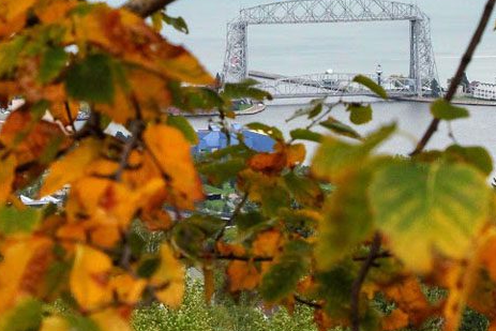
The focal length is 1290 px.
Operator: what's the gap in depth from the spot at column 451, row 184 to the spot at column 43, row 55
A rough figure will do.
Robot: 249 millimetres
Operator: Estimate the depth separation of the spot at column 350, row 223 relative to the spot at column 437, row 243. A rough figure will do.
Robot: 104 millimetres
Operator: the depth at the green leaf near column 427, row 209? A rough figure will do.
Robot: 611 millimetres
Operator: What's the as-the-crow-flies distance from the green leaf near column 427, row 209 to the spot at column 437, row 243? A rough figure will do.
Robot: 19 millimetres
